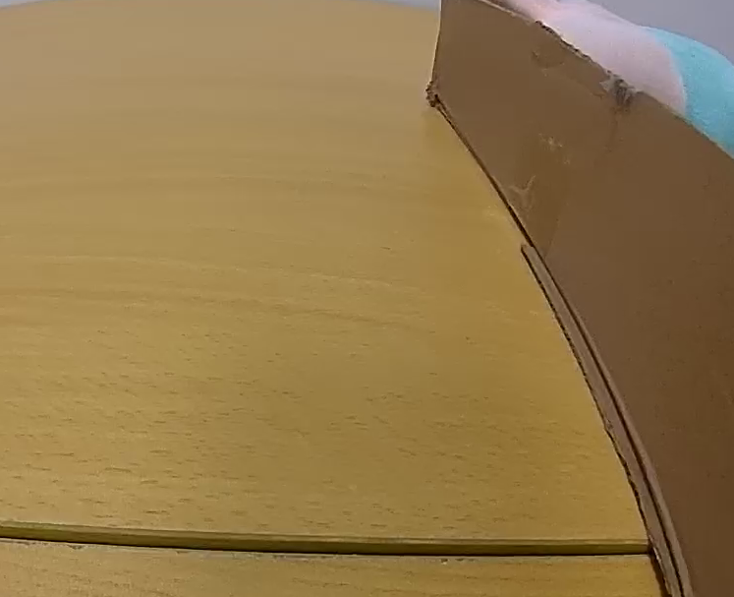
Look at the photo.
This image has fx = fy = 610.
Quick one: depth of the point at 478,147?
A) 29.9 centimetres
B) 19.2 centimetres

A

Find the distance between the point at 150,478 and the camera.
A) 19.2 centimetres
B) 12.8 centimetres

B

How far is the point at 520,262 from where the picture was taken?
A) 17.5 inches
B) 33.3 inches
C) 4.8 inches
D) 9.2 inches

D

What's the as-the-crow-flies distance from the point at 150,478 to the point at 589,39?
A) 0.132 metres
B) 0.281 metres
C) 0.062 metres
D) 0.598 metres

B

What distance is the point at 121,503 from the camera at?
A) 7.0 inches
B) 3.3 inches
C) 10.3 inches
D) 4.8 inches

D

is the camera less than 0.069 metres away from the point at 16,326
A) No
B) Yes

A

